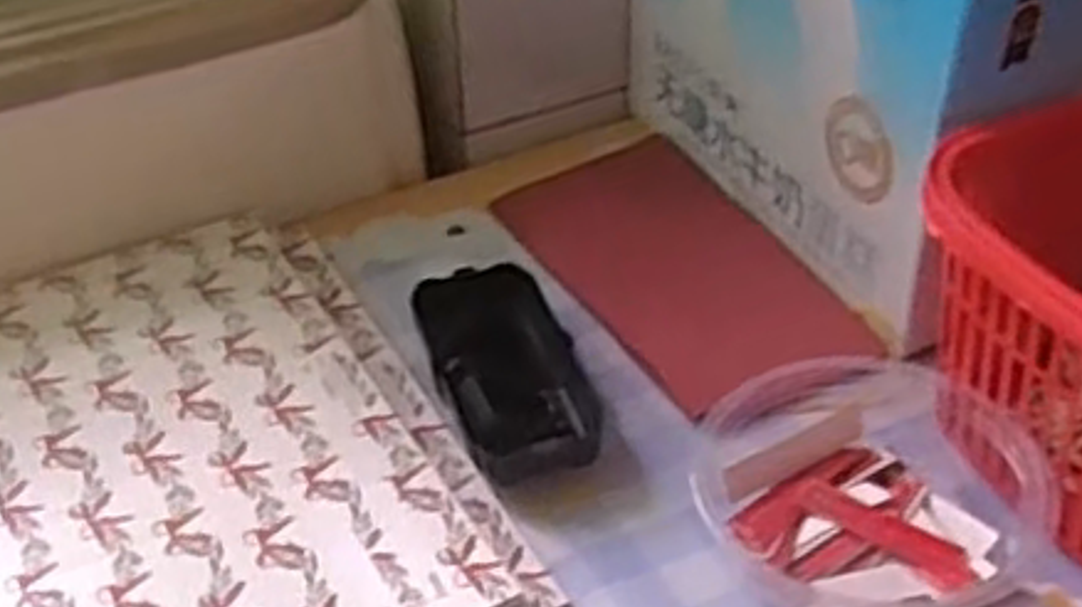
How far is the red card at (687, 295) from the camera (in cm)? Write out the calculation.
Edges: (491, 207), (884, 350)
Actual size ≈ 18.4 cm
Apparent size = √((884 - 491)² + (350 - 207)²) = 418 px
Focal length ≈ 1400 px
Depth = focal length · actual size / apparent size = 1400 · 18.4 / 418 = 61.6 cm
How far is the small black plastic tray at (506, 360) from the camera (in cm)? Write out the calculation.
Edges: (460, 268), (555, 472)
Actual size ≈ 8.7 cm
Apparent size = √((555 - 460)² + (472 - 268)²) = 225 px
Depth = focal length · actual size / apparent size = 1400 · 8.7 / 225 = 54.1 cm
